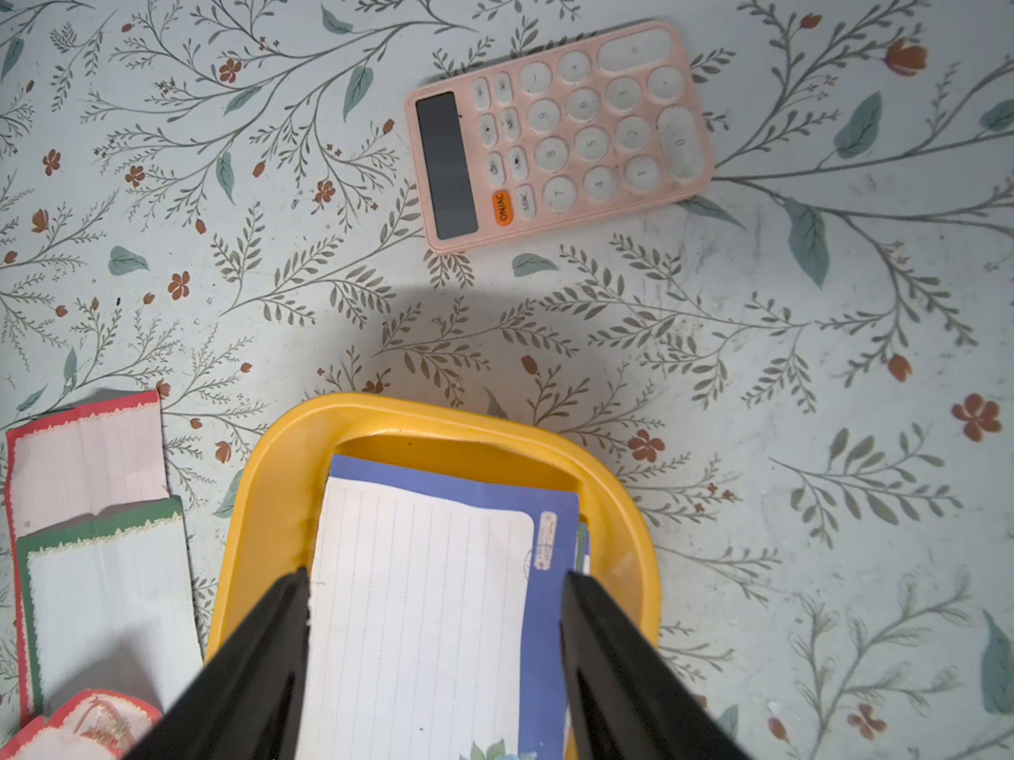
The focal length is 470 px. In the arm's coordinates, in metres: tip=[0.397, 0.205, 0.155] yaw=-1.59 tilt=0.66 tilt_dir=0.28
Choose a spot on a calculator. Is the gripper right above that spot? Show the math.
Calculator: at (560, 138)
Where the gripper would land: (506, 499)
Error right in the image ≈ 0.029 m
Error up in the image ≈ 0.165 m
Image right, in the arm's axes = (cos(yaw), sin(yaw)) = (cos(-1.59), sin(-1.59)) = (-0.019, -1.000)
Image up, in the arm's axes = (-sin(yaw), cos(yaw)) = (1.000, -0.019)
Move = error right × image right + error up × image up = 0.029 × (-0.019, -1.000) + 0.165 × (1.000, -0.019) = (0.164, -0.032) m
Goal = tip + move = (0.397, 0.205) + (0.164, -0.032) = (0.561, 0.173) m
Length of the move = √(0.164² + (-0.032)²) = 0.167 m
Lined up (within 0.02 m)? 0.167 ≥ 0.02, so no
